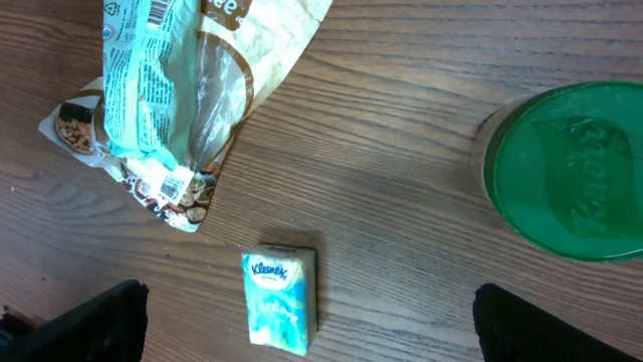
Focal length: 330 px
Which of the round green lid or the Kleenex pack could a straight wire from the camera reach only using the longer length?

the Kleenex pack

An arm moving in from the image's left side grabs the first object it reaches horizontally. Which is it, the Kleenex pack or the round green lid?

the Kleenex pack

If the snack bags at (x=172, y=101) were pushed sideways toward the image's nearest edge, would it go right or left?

left

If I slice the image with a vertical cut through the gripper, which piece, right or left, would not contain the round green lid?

left

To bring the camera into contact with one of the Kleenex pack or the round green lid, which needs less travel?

the round green lid

